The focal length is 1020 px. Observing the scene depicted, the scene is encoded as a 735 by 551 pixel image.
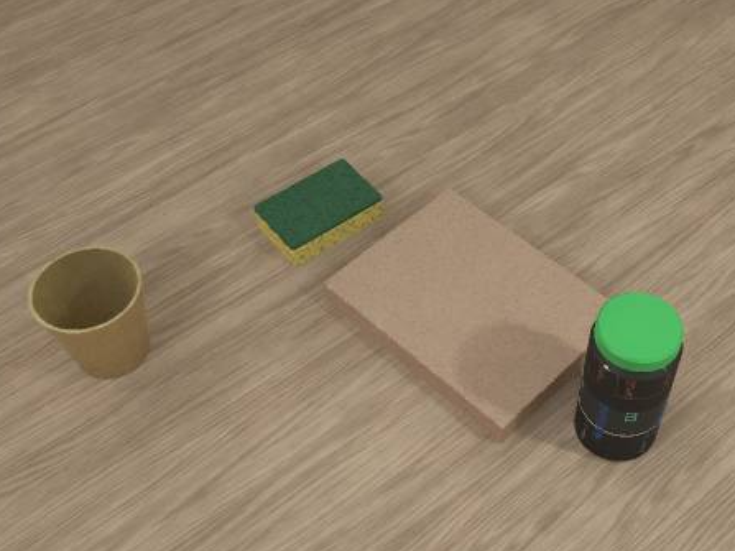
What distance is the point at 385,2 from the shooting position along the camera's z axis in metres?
1.206

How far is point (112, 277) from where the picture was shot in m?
0.895

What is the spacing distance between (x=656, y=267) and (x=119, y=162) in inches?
21.50

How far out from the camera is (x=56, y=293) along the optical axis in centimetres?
88.2

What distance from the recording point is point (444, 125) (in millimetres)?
1070

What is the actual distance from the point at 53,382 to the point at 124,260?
0.126 metres

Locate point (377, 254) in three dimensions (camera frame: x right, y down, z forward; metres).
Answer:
(0.009, -0.019, 0.932)

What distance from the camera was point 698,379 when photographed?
854mm

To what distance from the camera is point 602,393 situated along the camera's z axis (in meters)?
0.743

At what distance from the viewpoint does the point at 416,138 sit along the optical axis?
1.060m

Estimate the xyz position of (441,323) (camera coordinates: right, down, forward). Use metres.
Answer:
(0.064, 0.041, 0.878)

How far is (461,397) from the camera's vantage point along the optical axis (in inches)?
32.83

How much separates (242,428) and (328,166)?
0.921 feet

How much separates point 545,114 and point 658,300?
39.2cm
